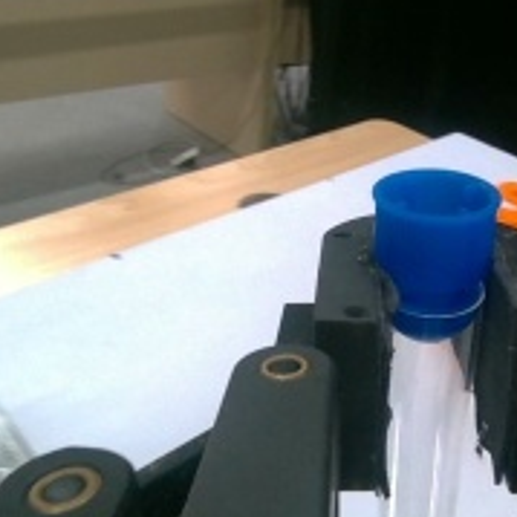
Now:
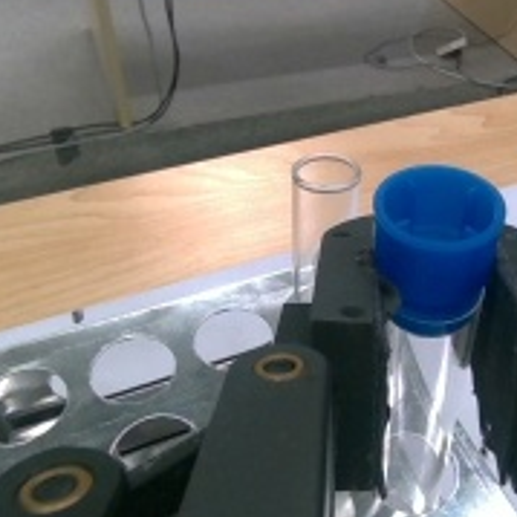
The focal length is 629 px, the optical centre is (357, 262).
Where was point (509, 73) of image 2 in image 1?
hidden
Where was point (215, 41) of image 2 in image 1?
out of view
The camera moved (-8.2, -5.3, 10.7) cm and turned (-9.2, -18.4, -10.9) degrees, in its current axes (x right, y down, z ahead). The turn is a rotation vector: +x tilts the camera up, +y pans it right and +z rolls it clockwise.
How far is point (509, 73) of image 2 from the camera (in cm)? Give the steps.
Match in image 1: hidden, so can't triangulate
Depth by eye ~ 181.4 cm
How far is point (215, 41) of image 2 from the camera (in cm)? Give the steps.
Match in image 1: out of view, so can't triangulate
Depth by eye ~ 183.5 cm
